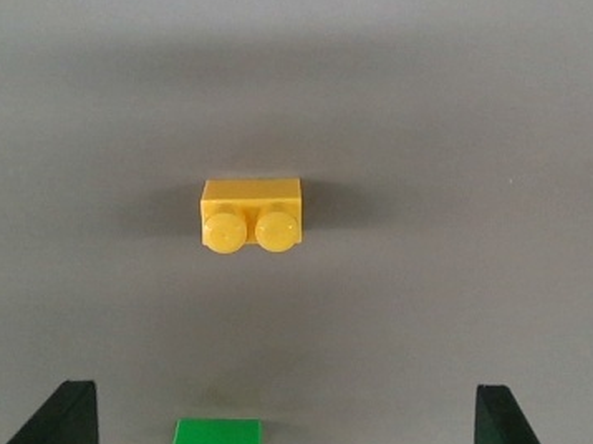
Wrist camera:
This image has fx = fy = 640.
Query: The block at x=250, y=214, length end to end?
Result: Roughly 6.2 cm at its longest.
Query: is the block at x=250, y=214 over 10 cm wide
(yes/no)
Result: no
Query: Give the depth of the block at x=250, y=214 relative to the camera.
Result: Roughly 40.1 cm.
